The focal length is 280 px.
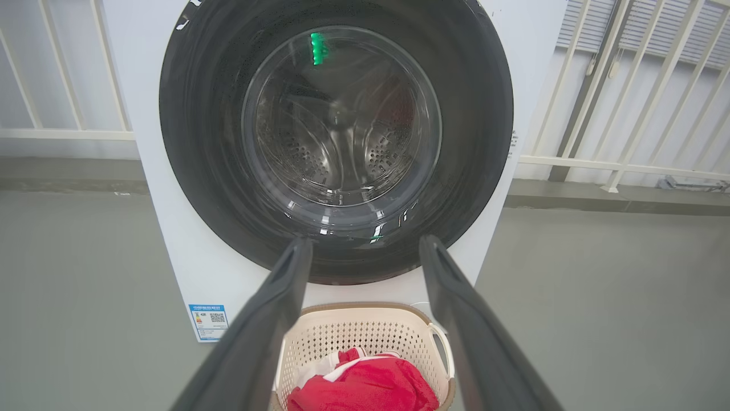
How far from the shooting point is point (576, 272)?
1037 mm

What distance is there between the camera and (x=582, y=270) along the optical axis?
1.05m

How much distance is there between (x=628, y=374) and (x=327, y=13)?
3.310 ft

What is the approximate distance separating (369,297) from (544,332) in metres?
0.54

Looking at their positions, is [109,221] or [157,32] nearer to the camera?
[157,32]

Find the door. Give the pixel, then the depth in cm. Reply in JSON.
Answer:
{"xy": [199, 142], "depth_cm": 39.5}

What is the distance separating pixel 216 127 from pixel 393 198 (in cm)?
31.4

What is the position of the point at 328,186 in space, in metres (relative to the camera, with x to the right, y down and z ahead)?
(-0.074, -0.064, 0.523)

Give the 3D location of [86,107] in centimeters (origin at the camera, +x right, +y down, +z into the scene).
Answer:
(-115.8, -46.9, 107.5)

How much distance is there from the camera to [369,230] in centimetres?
51.9

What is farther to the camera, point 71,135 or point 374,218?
point 71,135

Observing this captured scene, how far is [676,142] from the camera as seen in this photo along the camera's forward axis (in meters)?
1.40

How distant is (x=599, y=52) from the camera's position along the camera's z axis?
4.129 ft

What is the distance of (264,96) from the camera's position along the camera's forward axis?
0.42 m

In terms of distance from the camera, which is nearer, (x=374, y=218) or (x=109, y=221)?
(x=374, y=218)

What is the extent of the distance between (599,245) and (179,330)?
63.51 inches

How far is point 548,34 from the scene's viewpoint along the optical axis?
0.40m

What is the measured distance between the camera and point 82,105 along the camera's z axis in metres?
1.07
